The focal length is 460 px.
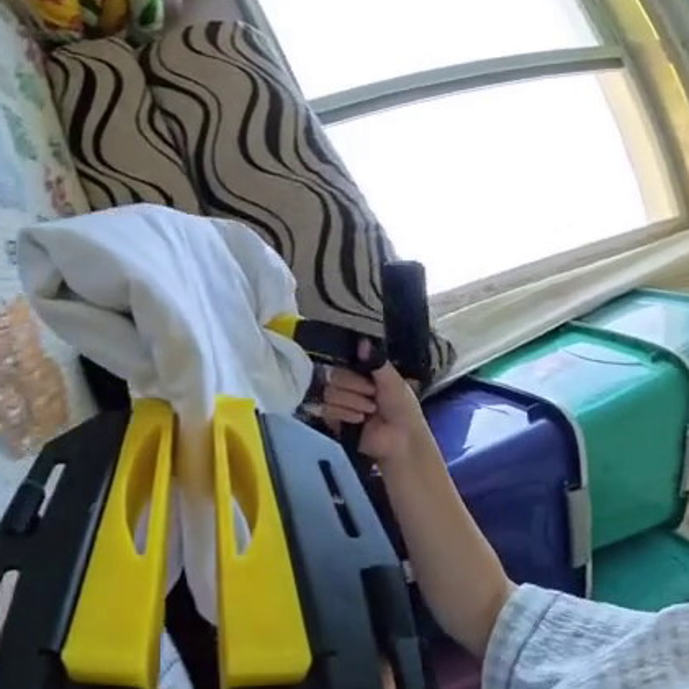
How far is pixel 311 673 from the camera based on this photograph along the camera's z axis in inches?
2.32

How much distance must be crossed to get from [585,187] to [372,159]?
68.7 centimetres

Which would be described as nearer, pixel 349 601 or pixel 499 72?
pixel 349 601

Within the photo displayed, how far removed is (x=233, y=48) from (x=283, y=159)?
0.26 m

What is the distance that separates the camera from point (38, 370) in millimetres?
339

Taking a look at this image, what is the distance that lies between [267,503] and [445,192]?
130.4 centimetres

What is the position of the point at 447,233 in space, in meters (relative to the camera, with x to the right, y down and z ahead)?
(0.294, -0.304, 1.281)

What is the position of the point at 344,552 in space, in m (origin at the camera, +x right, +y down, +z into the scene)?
(0.002, 0.037, 0.079)

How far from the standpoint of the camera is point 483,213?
1293 mm

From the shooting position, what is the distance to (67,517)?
6.8 centimetres

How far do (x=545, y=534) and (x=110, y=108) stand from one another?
0.96m

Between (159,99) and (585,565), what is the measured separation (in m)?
1.03

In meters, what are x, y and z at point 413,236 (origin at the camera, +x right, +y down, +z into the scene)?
(0.195, -0.291, 1.266)

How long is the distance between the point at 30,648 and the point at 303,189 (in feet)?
2.64

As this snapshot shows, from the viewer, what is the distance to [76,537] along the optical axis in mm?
65

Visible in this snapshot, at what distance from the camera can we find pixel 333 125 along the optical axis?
3.882 ft

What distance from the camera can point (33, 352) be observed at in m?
0.34

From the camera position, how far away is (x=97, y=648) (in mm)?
51

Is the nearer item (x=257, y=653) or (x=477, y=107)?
(x=257, y=653)

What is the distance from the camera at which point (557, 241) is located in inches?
52.50

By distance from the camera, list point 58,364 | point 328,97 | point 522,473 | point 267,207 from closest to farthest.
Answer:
1. point 58,364
2. point 522,473
3. point 267,207
4. point 328,97

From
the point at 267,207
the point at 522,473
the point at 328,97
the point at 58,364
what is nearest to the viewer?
the point at 58,364

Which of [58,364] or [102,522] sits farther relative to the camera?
[58,364]
